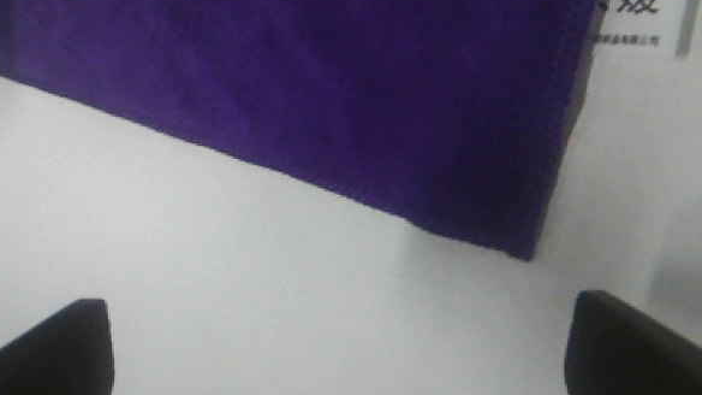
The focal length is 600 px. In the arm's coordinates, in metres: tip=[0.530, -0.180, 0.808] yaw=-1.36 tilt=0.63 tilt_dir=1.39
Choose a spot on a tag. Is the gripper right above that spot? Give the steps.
Tag: pixel (642, 4)
Spot straight below the gripper: (439, 278)
Offset right in the image ≈ 0.044 m
Offset up in the image ≈ 0.068 m
Image right, in the arm's axes = (cos(yaw), sin(yaw)) = (cos(-1.36), sin(-1.36)) = (0.209, -0.978)
Image up, in the arm's axes = (-sin(yaw), cos(yaw)) = (0.978, 0.209)
Move = offset right × image right + offset up × image up = 0.044 × (0.209, -0.978) + 0.068 × (0.978, 0.209) = (0.076, -0.029) m
New position = tip + move = (0.530, -0.180) + (0.076, -0.029) = (0.606, -0.209) m
Length of the move = √(0.076² + (-0.029)²) = 0.081 m
Lined up (within 0.02 m)? 0.081 ≥ 0.02, so no
